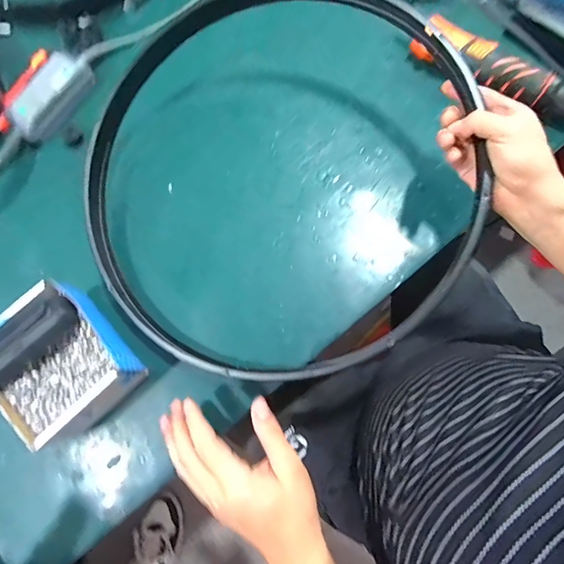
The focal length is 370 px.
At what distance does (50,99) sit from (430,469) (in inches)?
23.96

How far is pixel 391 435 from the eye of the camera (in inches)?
15.94

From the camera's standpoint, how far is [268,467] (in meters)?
0.338

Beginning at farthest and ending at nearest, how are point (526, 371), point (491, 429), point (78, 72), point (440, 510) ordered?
point (78, 72) → point (526, 371) → point (491, 429) → point (440, 510)

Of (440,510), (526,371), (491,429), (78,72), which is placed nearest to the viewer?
(440,510)

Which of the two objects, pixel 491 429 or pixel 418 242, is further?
pixel 418 242

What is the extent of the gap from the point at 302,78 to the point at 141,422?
0.485 m

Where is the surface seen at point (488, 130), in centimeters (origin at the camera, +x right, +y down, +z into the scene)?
(19.1, -14.1, 33.8)

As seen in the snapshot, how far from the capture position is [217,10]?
440mm

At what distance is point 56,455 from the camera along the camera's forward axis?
1.380 ft

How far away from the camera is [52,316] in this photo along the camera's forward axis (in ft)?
1.225

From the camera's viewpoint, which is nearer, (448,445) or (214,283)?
(448,445)

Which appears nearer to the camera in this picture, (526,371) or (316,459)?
(526,371)

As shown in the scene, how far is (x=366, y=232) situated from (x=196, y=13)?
1.100 ft

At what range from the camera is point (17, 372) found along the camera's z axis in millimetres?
381

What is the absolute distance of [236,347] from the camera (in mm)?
432

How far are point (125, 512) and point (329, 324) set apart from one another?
297mm

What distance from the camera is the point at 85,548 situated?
1.293 ft

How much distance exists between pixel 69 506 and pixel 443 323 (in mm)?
522

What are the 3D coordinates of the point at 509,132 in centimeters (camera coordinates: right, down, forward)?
(20.7, -13.5, 33.1)

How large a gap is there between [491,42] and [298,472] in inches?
21.75

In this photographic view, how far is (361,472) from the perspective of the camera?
44.8 cm

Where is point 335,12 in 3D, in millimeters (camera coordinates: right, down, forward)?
(71, -355, 481)
